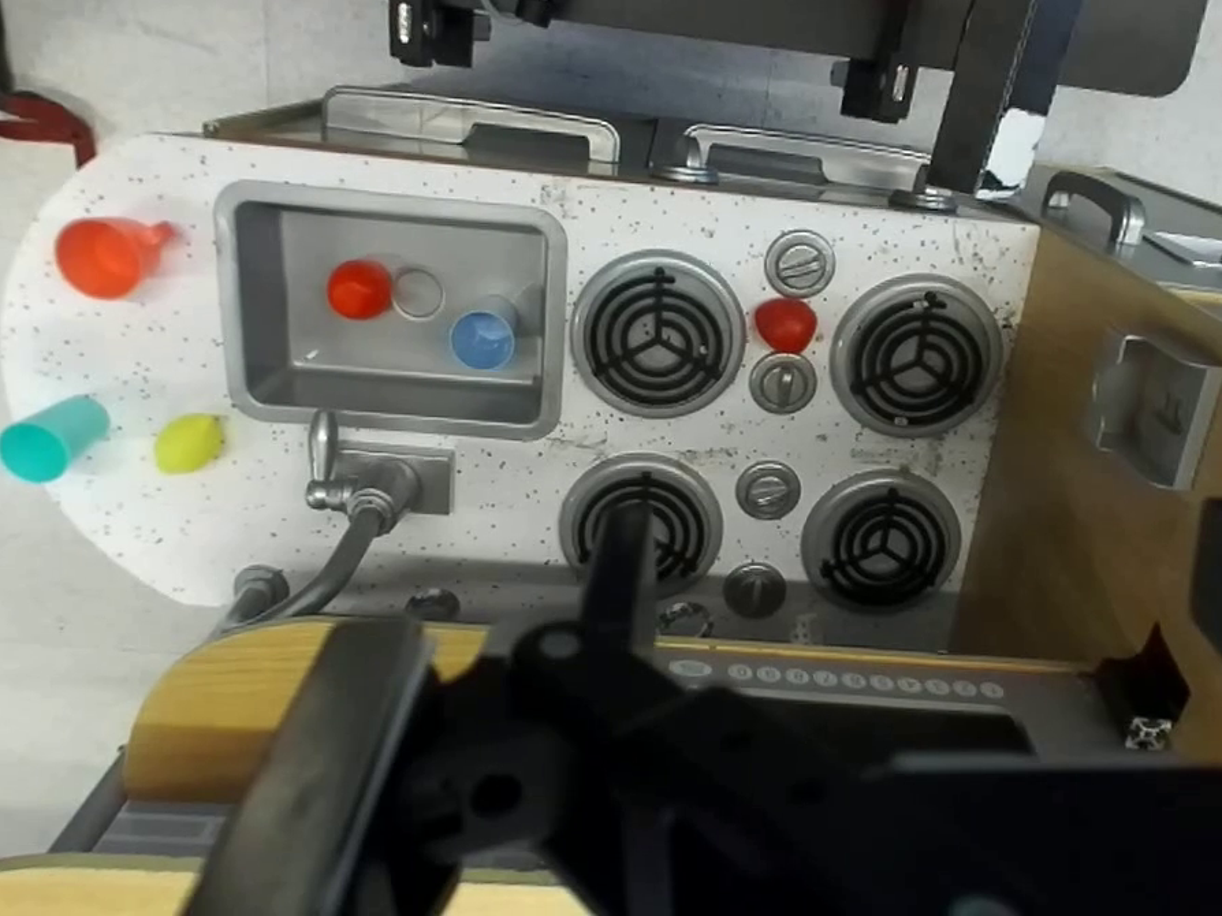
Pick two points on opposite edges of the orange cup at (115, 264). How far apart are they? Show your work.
Actual size ≈ 5.5 cm
Opposite edges: (115, 218), (115, 298)
Size in pixels = 298 - 218 = 80 px
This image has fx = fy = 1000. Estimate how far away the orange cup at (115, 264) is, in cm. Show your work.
Depth = focal length · actual size / size in pixels = 1000 · 5.5 / 80 = 68.8 cm
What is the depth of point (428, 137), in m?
0.797
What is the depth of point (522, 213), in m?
0.719
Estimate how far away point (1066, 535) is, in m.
0.654
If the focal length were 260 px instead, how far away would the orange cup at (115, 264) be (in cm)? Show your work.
Depth = focal length · actual size / size in pixels = 260 · 5.5 / 80 = 17.9 cm
